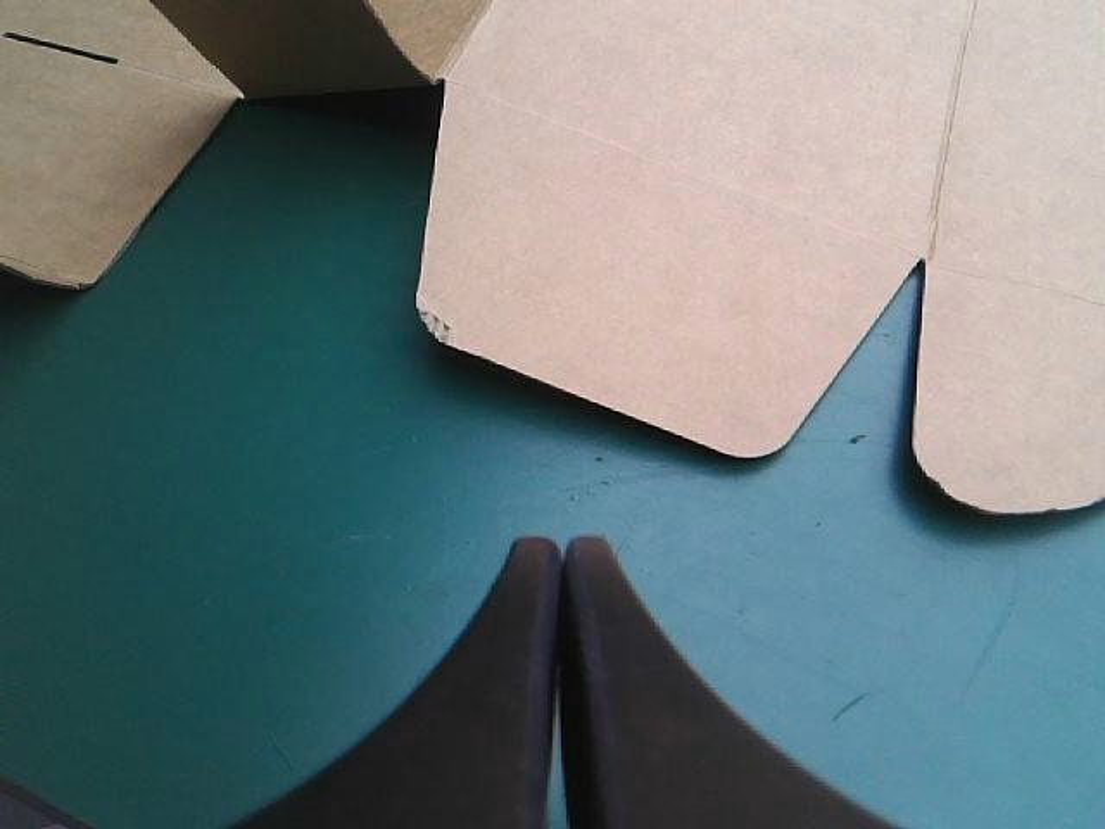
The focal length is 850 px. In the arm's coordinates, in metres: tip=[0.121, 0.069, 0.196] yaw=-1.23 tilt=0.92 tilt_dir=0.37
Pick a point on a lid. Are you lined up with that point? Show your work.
Lid: at (691, 259)
Where the gripper would land if lowered vertically: (565, 736)
Error right in the image ≈ 0.043 m
Error up in the image ≈ 0.154 m
Image right, in the arm's axes = (cos(yaw), sin(yaw)) = (cos(-1.23), sin(-1.23)) = (0.334, -0.942)
Image up, in the arm's axes = (-sin(yaw), cos(yaw)) = (0.942, 0.334)
Move = error right * image right + error up * image up = 0.043 * (0.334, -0.942) + 0.154 * (0.942, 0.334) = (0.159, 0.011) m
Target = tip + move = (0.121, 0.069) + (0.159, 0.011) = (0.280, 0.080) m
Length of the move = sqrt(0.159^2 + 0.011^2) = 0.159 m
Lined up (within 0.02 m)? 0.159 >= 0.02, so no
